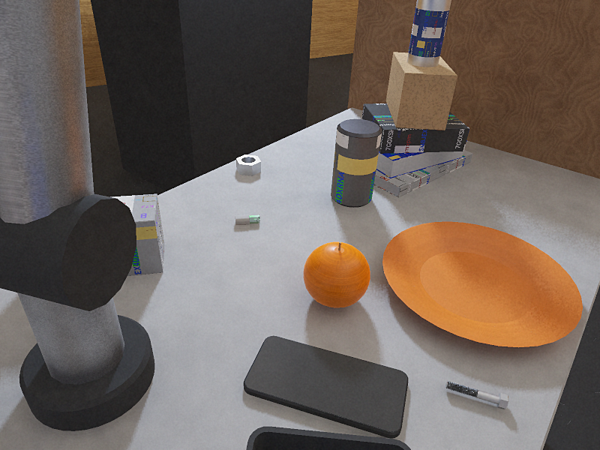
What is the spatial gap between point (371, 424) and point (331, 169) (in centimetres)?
50.4

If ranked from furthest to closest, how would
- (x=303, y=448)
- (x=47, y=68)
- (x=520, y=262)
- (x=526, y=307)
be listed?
(x=520, y=262) > (x=526, y=307) > (x=303, y=448) > (x=47, y=68)

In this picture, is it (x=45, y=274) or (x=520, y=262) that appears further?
(x=520, y=262)

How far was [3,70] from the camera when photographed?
0.870 feet

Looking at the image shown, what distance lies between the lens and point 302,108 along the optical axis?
2.331m

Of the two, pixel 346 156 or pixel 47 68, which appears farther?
pixel 346 156

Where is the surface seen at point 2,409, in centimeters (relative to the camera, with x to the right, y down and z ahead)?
(-26.2, 16.2, 40.2)

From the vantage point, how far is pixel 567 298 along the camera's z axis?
1.742 ft

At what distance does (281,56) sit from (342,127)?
5.023 feet

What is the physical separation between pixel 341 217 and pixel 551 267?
28.6 centimetres

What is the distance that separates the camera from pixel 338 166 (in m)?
0.684

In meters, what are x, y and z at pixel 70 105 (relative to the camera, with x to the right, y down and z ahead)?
(-0.148, -0.077, 0.293)

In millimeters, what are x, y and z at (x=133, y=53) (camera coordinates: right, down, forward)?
(-661, -682, 1813)

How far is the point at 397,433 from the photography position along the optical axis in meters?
0.391

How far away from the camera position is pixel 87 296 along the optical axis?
324 millimetres

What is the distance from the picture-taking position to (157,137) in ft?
6.434

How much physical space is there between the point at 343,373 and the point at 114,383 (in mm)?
206

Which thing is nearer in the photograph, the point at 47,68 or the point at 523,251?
the point at 47,68

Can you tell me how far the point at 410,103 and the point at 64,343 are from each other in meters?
0.585

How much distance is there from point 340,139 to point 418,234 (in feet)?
0.579

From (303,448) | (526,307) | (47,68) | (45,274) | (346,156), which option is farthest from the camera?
(346,156)

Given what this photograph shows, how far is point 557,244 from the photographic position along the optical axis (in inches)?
25.65

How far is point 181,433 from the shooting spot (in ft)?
1.281
